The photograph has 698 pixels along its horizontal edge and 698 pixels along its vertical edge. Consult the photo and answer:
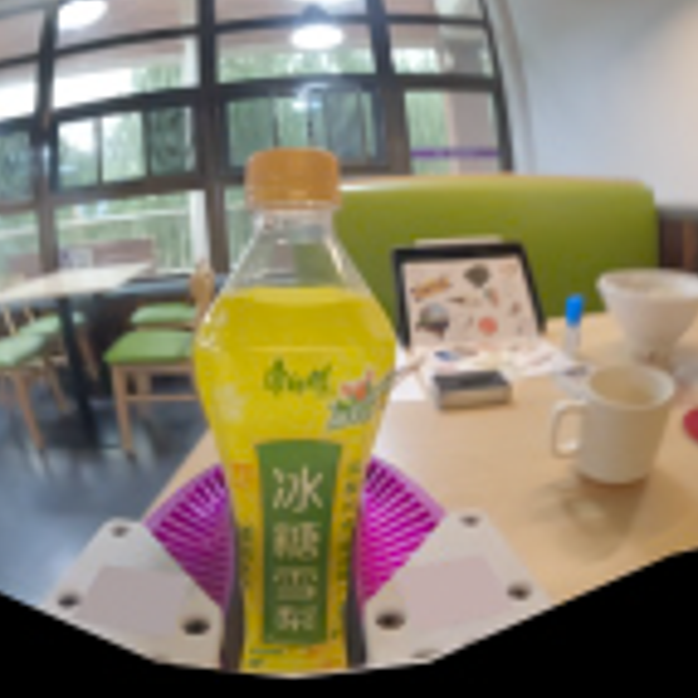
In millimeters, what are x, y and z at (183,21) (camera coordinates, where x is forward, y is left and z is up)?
(2315, 1190, 2433)

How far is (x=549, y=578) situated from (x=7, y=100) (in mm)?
3897

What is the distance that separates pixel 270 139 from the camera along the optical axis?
2.793 metres

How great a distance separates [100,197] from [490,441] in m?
3.211

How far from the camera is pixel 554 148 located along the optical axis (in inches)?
96.68

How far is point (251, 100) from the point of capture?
2.674 meters

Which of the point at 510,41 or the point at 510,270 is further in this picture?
the point at 510,41

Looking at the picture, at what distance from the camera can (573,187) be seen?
3.914 ft

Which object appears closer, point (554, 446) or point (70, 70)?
point (554, 446)

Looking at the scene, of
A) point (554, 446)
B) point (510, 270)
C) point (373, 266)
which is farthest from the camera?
point (373, 266)

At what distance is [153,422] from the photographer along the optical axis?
82.29 inches

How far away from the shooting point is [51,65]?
81.26 inches

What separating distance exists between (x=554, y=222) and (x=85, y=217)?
3.072 metres

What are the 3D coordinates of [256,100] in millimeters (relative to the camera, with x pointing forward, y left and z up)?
(2680, 645, 1807)

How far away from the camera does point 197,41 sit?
2.409 metres

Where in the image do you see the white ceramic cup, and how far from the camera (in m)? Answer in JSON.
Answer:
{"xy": [612, 422], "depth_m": 0.253}

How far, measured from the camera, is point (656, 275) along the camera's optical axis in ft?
1.869

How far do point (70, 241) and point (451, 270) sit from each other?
3097mm
